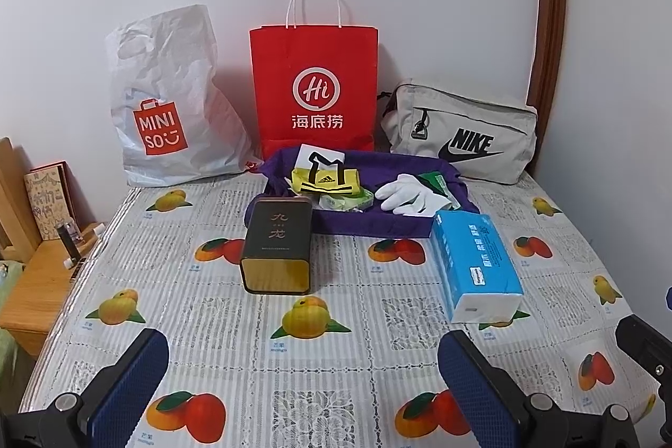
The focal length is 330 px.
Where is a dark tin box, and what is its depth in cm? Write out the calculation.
Location: (278, 244)
Edges: (243, 245), (310, 246)
Span in the image = sqrt((310 - 243)**2 + (246 - 245)**2) = 67 px
Actual span ~ 7.7 cm
Distance = focal length * actual span / span in the image = 330 * 7.7 / 67 = 37.9 cm
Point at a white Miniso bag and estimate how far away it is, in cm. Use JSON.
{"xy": [166, 104], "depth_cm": 46.1}
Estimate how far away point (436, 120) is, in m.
0.577
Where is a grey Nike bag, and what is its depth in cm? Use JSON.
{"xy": [463, 133], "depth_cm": 56.7}
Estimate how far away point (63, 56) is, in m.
0.527
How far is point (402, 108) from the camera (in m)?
0.606
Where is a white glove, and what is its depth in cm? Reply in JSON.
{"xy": [407, 195], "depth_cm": 50.3}
